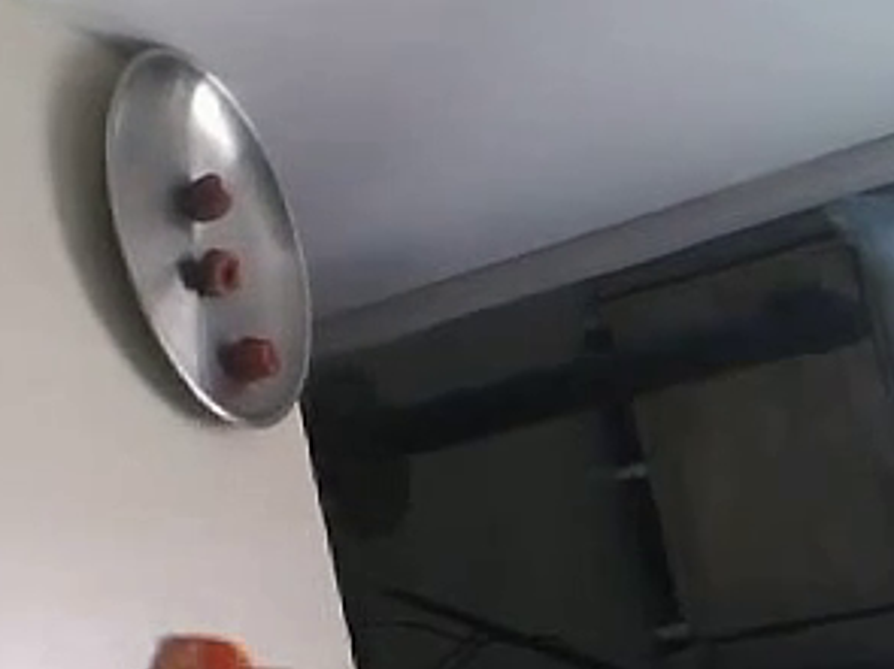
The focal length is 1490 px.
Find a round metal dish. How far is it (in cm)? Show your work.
Position in the image: (174, 128)
Edge pixels: (145, 51), (269, 421)
Size in the image = sqrt((269 - 145)**2 + (421 - 51)**2) = 390 px
Physical size ~ 20.5 cm
Distance = focal length * physical size / size in the image = 1490 * 20.5 / 390 = 78.3 cm
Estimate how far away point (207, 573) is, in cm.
72.5
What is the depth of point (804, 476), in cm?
350.8
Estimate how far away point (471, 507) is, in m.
3.324
